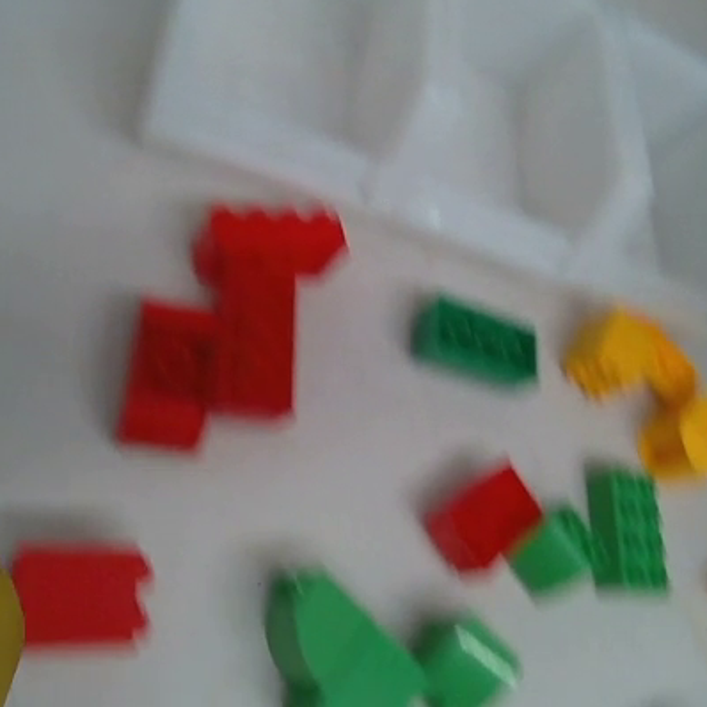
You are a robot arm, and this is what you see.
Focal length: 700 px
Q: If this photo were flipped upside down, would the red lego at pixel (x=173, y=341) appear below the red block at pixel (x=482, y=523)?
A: yes
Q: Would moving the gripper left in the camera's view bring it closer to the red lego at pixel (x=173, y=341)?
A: yes
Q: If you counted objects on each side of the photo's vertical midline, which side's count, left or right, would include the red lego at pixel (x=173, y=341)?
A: left
